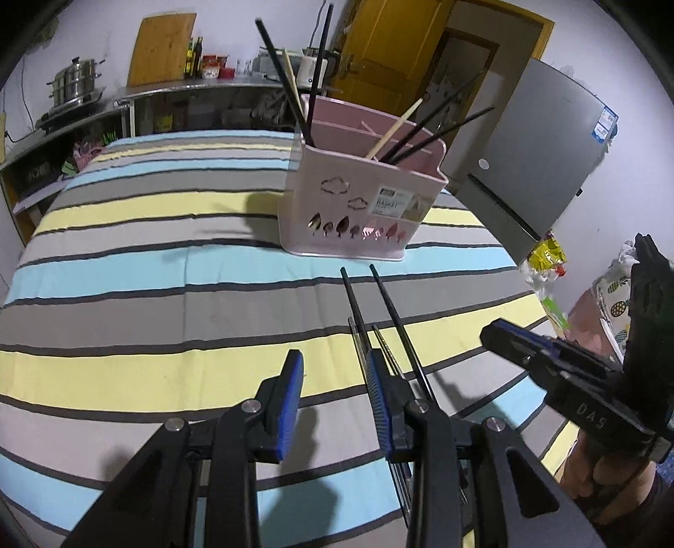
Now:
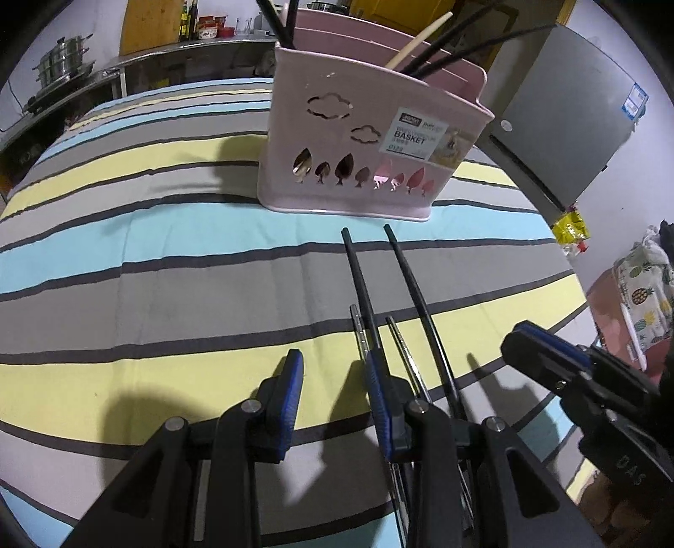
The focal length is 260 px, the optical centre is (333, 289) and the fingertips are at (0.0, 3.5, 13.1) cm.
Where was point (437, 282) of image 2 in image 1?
[409, 303]
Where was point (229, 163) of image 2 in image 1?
[255, 215]
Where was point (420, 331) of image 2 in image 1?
[396, 335]
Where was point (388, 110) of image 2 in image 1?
[373, 187]
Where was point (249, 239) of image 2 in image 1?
[279, 274]
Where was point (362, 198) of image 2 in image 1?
[355, 246]
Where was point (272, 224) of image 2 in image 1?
[294, 265]
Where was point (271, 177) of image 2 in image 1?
[293, 231]
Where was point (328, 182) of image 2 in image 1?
[331, 235]
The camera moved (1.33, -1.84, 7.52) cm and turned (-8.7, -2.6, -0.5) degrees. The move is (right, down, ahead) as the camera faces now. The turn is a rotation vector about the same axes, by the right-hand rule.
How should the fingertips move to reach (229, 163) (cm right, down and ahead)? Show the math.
Match in image 1: (255, 215)
Lens distortion: too large to triangulate
Depth ≈ 18.4 cm
Right of the camera ≈ -8.6 cm
Down from the camera ≈ -10.4 cm
Offset = (right, down, depth) − fingertips = (-8.6, -10.4, 18.4) − (0.0, 3.5, 13.1) = (-8.6, -13.9, 5.3) cm
Would closing now pinch that exact spot? no
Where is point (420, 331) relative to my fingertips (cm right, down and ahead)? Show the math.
Match in image 1: (396, 335)
Lens distortion: small
Without the rotation = (396, 335) rotated by (8.7, 2.6, 0.5) degrees = (407, 296)
Shift in y = 296 − 331 = -35 px
Pixels from centre = 296 − 289 = 7 px
Depth = (focal length × move down − pixels from centre × move ahead) ÷ shift = (260 × (-1.84) − 7 × 7.52) ÷ (-35) = (-478.4 − 52.64) ÷ (-35) = -531.04 ÷ (-35) = 15.2 cm
Right of the camera ≈ 5.4 cm
Down from the camera ≈ 2.6 cm
Offset = (right, down, depth) − fingertips = (5.4, 2.6, 15.2) − (0.0, 3.5, 13.1) = (5.4, -0.9, 2.1) cm
Would closing now pinch that exact spot? no
